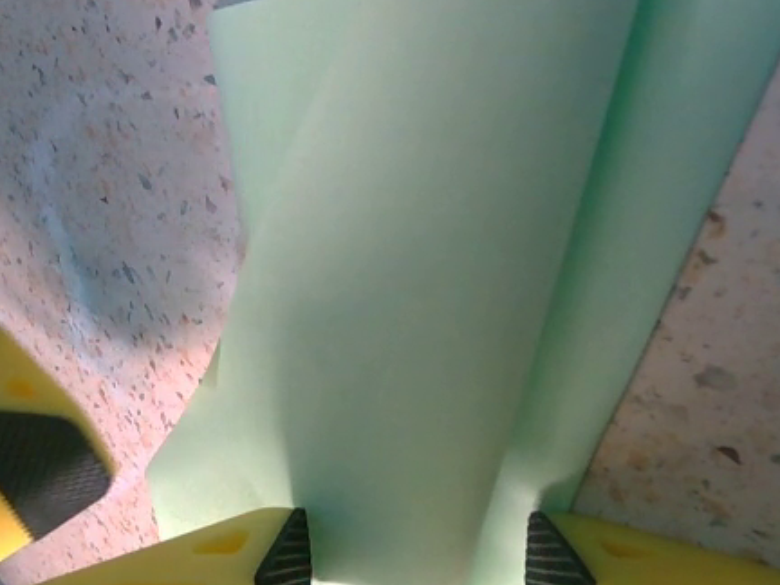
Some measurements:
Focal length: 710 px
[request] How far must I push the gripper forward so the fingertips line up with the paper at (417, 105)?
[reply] About 0.8 cm
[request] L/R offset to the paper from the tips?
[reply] Left by 0.1 cm
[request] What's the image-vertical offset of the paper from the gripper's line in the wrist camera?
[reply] Up by 5.5 cm
